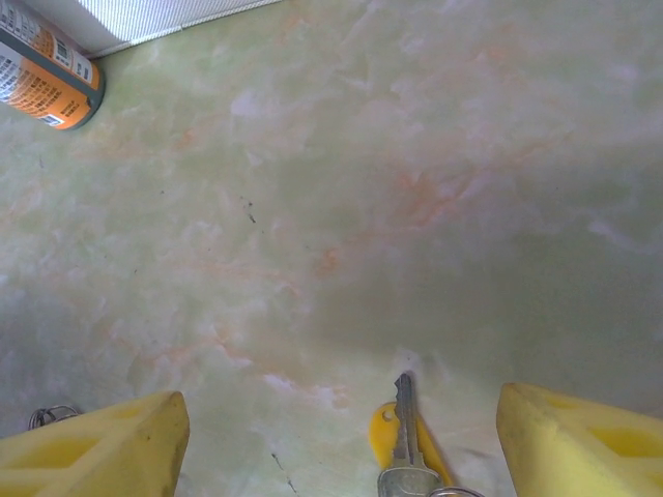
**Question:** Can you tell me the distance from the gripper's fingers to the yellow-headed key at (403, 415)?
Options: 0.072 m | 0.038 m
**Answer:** 0.072 m

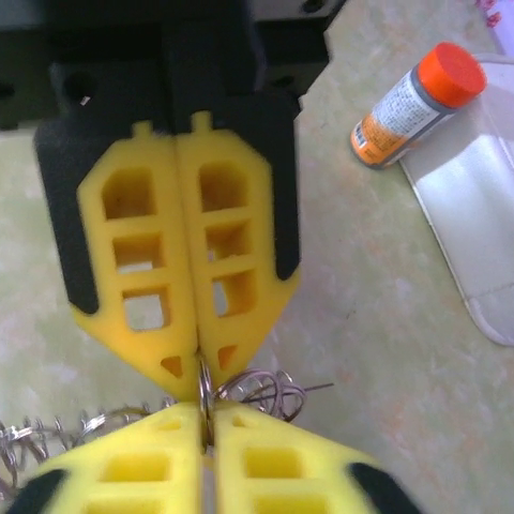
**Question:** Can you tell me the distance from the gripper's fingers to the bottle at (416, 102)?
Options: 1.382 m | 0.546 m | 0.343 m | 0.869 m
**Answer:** 0.343 m

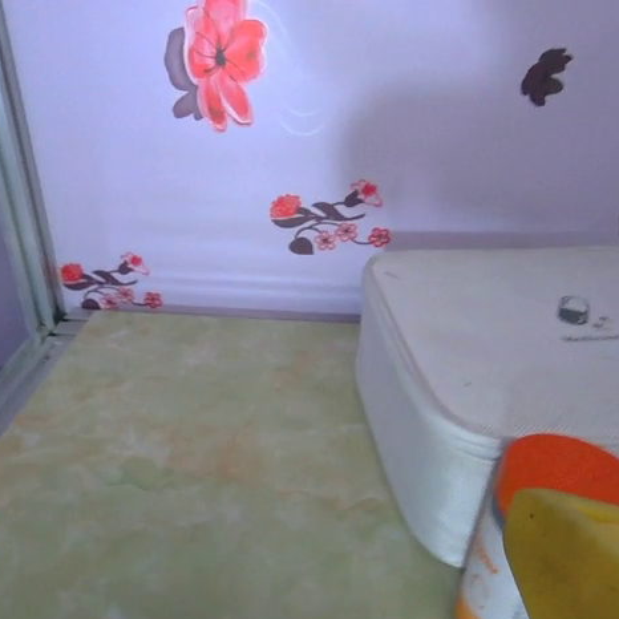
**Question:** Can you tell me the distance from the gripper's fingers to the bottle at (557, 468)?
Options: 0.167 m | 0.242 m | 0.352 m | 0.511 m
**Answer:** 0.167 m

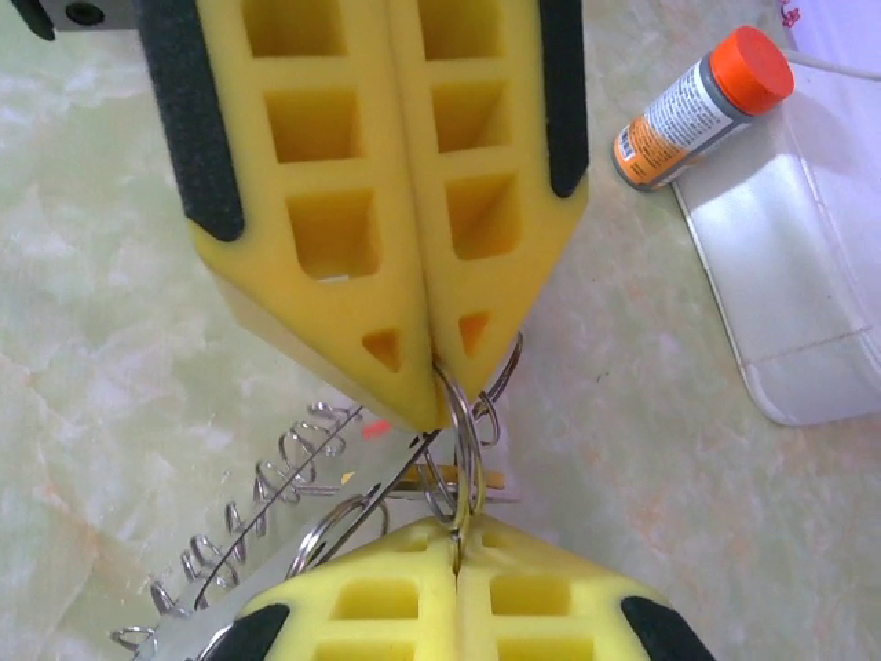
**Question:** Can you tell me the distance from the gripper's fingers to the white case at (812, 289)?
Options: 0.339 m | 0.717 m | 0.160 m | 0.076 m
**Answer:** 0.339 m

